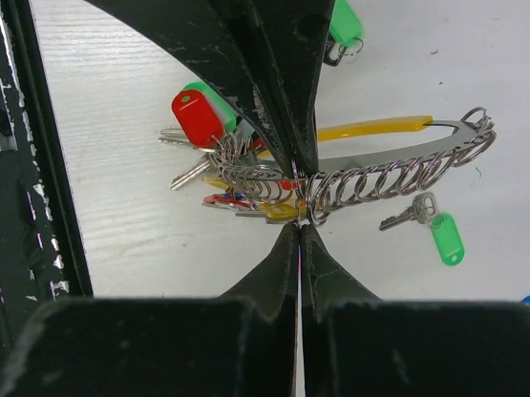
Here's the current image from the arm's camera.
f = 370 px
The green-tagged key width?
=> 2 cm
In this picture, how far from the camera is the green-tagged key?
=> 31 cm
